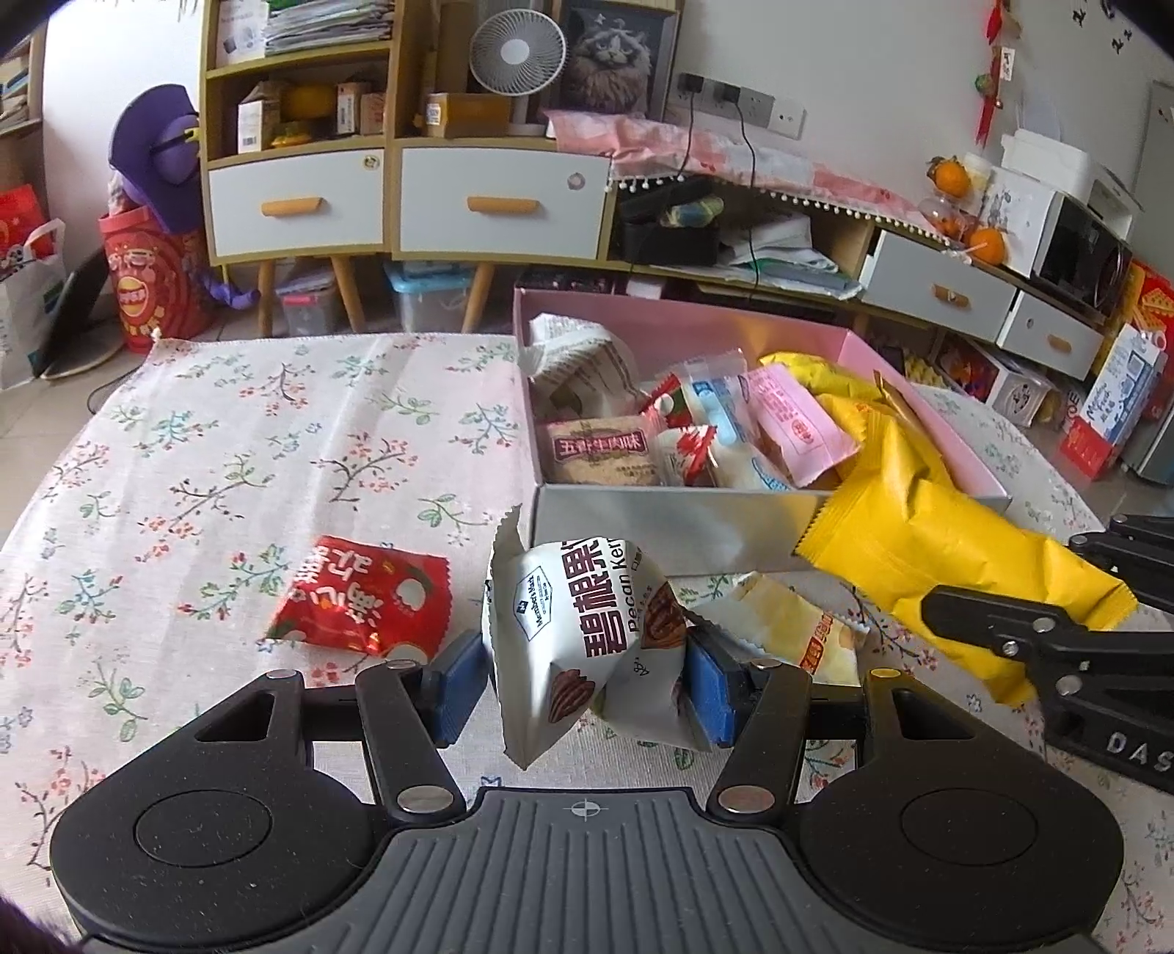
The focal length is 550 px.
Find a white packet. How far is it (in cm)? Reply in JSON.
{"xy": [580, 617], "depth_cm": 11.6}
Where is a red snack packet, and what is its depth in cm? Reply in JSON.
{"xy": [360, 597], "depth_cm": 16.4}
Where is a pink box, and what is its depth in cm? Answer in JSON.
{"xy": [695, 531], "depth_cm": 20.3}
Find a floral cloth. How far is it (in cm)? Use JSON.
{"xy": [148, 564], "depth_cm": 18.7}
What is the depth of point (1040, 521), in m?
0.300
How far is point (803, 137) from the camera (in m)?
1.002
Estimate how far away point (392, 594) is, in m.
0.171
